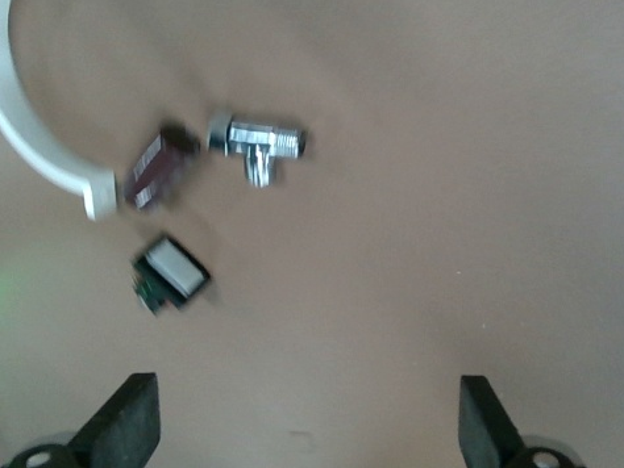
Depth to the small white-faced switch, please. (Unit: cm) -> Approximately 37.2cm.
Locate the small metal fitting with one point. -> column 254, row 141
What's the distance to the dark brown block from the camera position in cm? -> Approximately 33.4cm.
